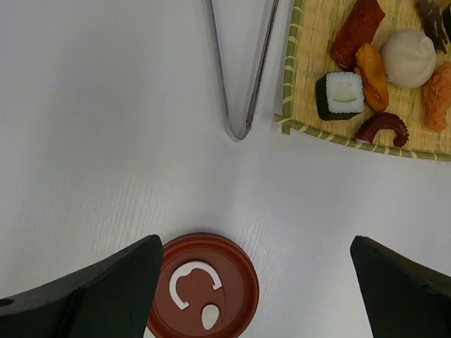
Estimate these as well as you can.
> The sushi roll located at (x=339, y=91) would vanish from the frame earliest under a pan in which direction, left or right?
left
> Is 'go right' good advice for getting the gripper to the sushi roll, judging by the camera view?
yes
